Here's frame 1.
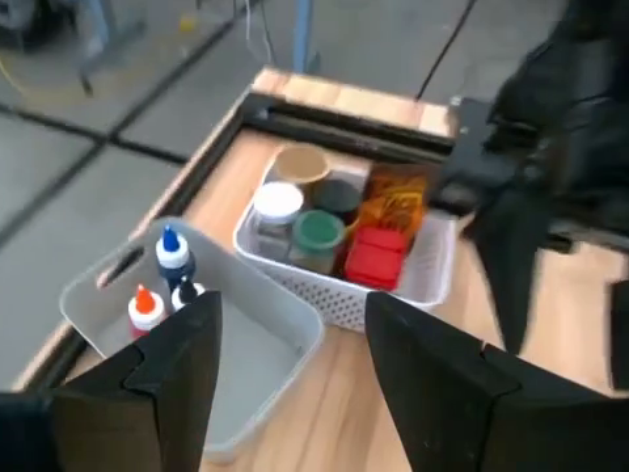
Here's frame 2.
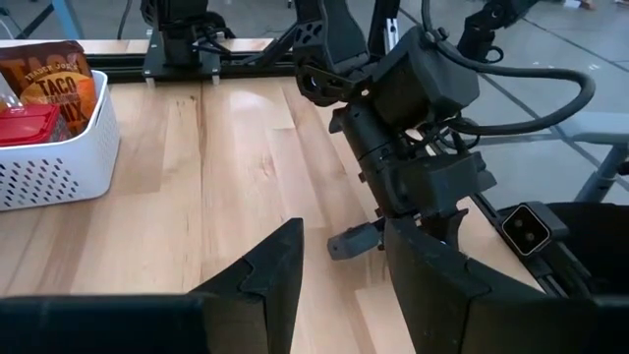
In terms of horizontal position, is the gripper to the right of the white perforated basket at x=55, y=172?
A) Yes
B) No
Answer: A
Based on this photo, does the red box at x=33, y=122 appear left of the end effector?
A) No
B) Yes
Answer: B
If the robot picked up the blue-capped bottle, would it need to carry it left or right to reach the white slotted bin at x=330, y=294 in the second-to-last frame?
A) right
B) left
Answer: A
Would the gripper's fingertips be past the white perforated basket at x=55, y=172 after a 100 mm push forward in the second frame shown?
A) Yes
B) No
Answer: B
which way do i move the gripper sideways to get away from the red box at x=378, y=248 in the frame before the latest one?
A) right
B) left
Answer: B
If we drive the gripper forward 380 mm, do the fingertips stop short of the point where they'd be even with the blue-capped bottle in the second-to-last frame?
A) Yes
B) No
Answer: B
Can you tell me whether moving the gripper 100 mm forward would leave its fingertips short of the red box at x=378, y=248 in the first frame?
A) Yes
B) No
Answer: A
